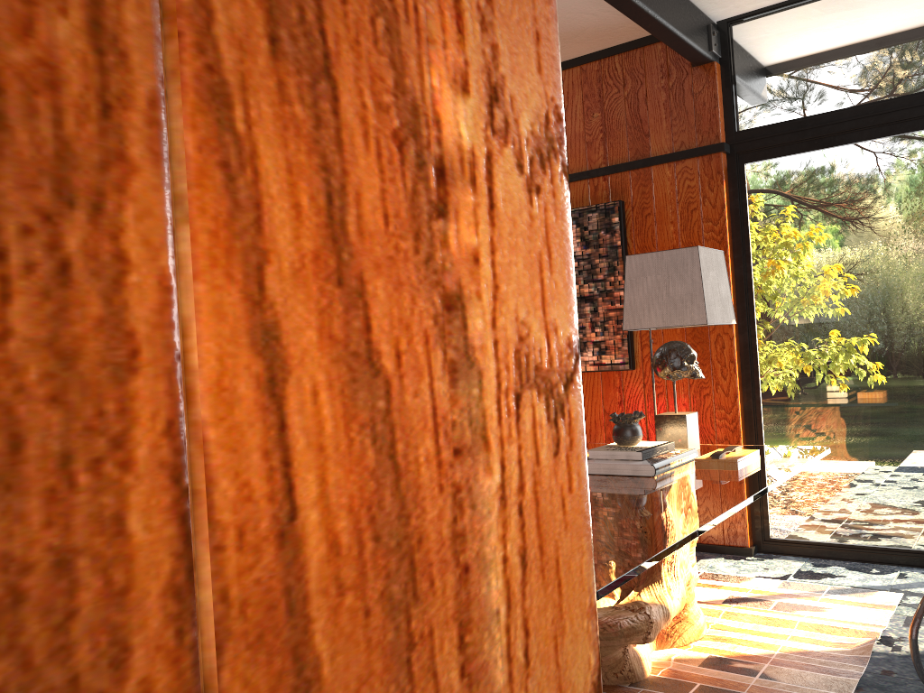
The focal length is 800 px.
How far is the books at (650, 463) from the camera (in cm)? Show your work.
Opposite edges: (588, 469), (696, 456)
Actual span ≈ 36.1 cm
Span in the image = √((696 - 588)² + (469 - 456)²) = 109 px
Depth = focal length × actual span / span in the image = 800 × 36.1 / 109 = 265.0 cm
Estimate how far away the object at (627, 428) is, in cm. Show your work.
Opposite edges: (627, 413), (627, 446)
Actual span ≈ 11.0 cm
Span in the image = 446 - 413 = 33 px
Depth = focal length × actual span / span in the image = 800 × 11.0 / 33 = 266.7 cm
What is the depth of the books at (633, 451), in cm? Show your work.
Opposite edges: (588, 454), (675, 448)
Actual span ≈ 29.2 cm
Span in the image = √((675 - 588)² + (454 - 448)²) = 87 px
Depth = focal length × actual span / span in the image = 800 × 29.2 / 87 = 268.5 cm
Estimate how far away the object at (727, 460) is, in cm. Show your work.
Opposite edges: (694, 458), (760, 458)
Actual span ≈ 21.1 cm
Span in the image = 760 - 694 = 66 px
Depth = focal length × actual span / span in the image = 800 × 21.1 / 66 = 255.8 cm
